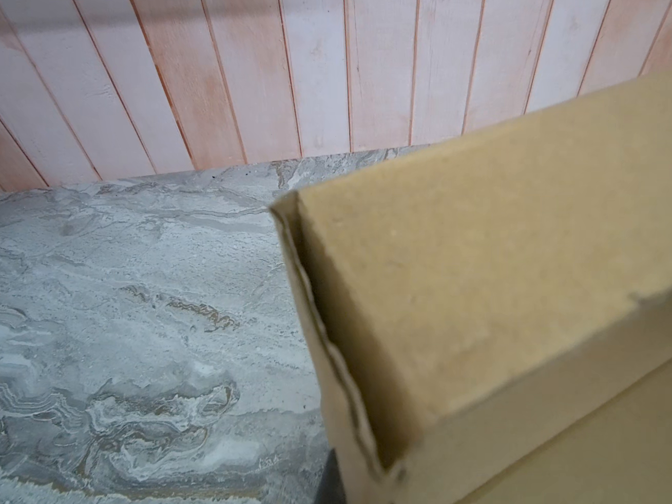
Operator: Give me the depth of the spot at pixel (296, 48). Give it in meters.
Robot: That's 0.384 meters.
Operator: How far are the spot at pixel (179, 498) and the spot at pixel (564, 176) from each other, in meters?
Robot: 0.242 meters or so.
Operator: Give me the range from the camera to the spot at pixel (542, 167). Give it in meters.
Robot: Roughly 0.069 meters.
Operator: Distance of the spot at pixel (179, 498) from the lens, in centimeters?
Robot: Roughly 20.0 centimeters.
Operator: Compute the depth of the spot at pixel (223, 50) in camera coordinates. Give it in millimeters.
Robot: About 381 millimeters.
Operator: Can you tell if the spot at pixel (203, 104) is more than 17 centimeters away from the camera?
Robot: Yes.
